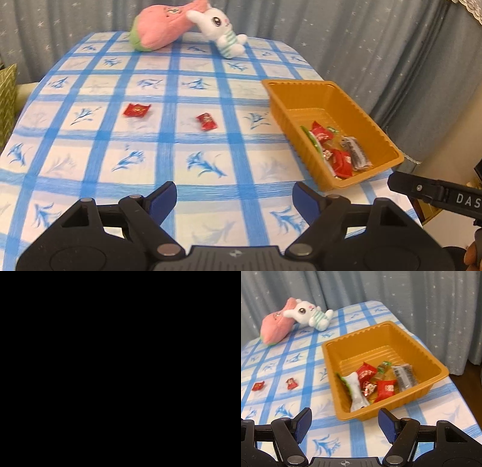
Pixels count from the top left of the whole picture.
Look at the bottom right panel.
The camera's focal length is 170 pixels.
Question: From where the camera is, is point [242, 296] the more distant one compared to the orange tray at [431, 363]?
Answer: yes

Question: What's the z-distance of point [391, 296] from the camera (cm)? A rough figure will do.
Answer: Around 89 centimetres.

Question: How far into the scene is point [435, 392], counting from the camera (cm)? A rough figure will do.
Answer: 33 centimetres or so.

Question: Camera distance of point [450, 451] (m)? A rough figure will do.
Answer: 0.06 metres or so.

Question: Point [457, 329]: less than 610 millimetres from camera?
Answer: no

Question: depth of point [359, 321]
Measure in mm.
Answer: Depth: 664 millimetres.

